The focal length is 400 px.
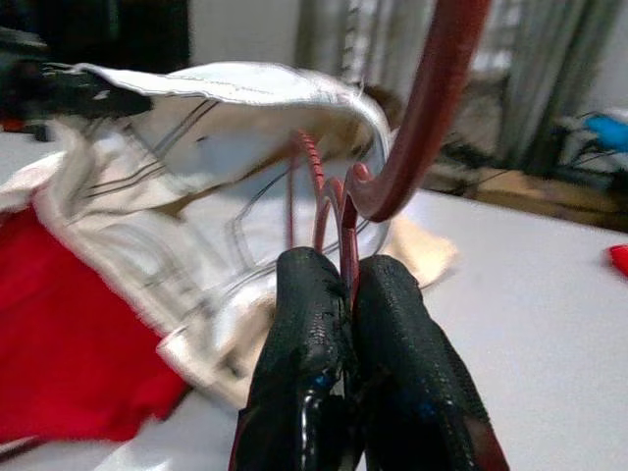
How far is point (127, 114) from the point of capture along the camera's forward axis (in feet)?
0.97

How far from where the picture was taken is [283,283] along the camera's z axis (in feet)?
0.27

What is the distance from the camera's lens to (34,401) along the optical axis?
0.727 ft

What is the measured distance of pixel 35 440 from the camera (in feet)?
0.72

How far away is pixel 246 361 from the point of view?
0.27m

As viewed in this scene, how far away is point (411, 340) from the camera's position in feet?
0.21

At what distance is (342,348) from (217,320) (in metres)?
0.23

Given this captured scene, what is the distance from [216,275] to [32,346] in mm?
116

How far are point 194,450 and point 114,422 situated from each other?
0.162 ft

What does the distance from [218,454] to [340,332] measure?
20.3cm

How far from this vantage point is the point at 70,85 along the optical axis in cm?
28.7

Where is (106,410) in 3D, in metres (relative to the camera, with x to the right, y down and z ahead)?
(-0.119, 0.103, 0.232)

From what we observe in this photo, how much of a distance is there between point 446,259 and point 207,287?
0.958 ft

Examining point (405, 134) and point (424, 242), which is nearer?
point (405, 134)

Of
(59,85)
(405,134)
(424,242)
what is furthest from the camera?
(424,242)

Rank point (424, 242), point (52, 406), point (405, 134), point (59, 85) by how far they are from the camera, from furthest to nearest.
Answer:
point (424, 242) > point (59, 85) > point (52, 406) > point (405, 134)

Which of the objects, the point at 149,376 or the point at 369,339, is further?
the point at 149,376

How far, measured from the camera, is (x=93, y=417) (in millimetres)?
227

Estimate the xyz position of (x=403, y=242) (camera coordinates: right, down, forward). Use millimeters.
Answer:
(105, 11, 463)

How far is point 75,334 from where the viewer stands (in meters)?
0.25

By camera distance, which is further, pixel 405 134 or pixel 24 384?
pixel 24 384

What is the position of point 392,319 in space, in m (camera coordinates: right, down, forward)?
(0.014, 0.015, 0.068)

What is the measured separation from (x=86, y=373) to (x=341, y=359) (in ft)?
0.76
